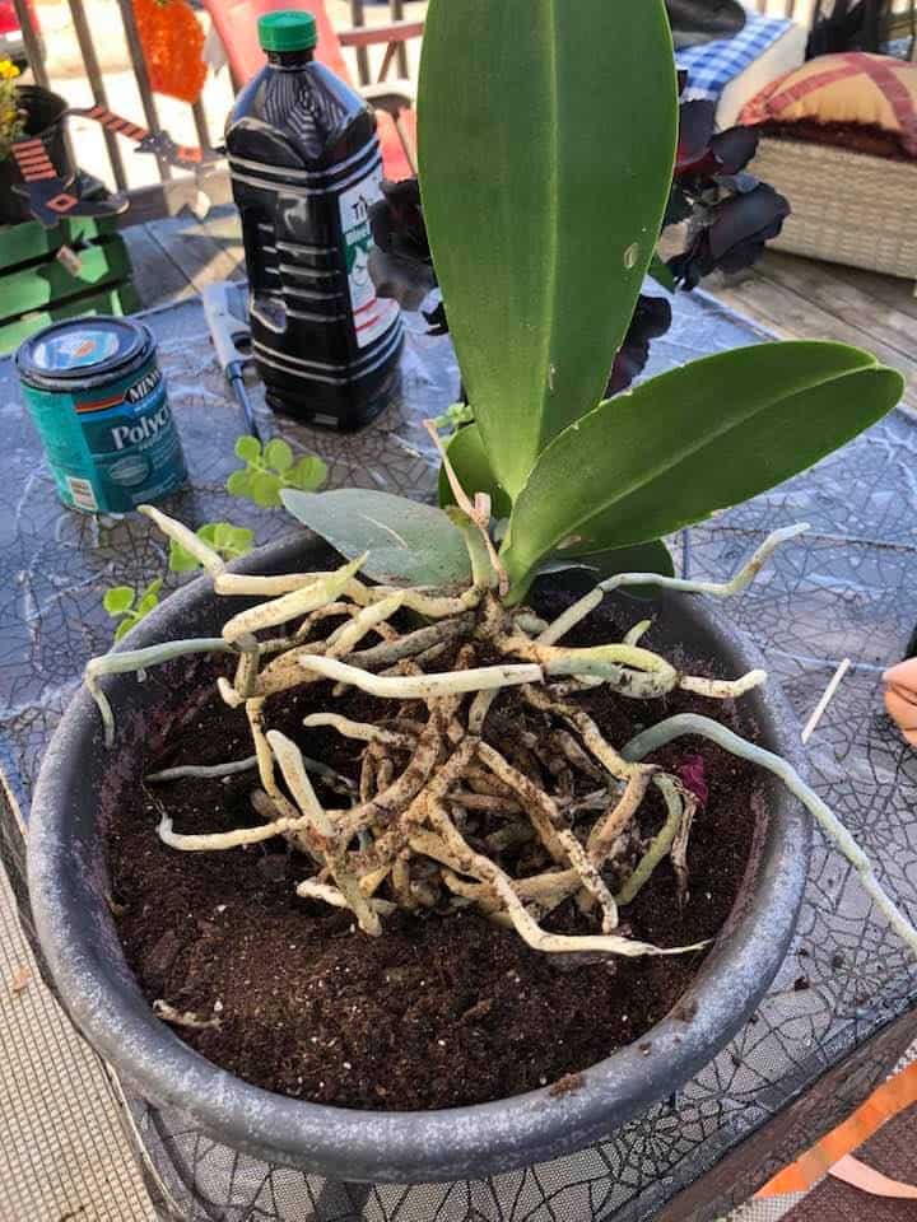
The teal can lid near (x=82, y=350) sits deeper in the scene than the gray plastic pot near (x=347, y=1128), by 46.8cm.
The surface at (x=306, y=243) appears at a camera distance of 106.1cm.
The paint can and the surface at (x=721, y=769) differ in depth, and the closer of them is the surface at (x=721, y=769).
Along the camera's viewing axis, the surface at (x=880, y=528) is 103.2cm out.
The range from the camera to the surface at (x=63, y=896) is 59.9cm.
Going straight from the teal can lid near (x=82, y=350) to the paint can near (x=102, y=414) covers 4.0cm.
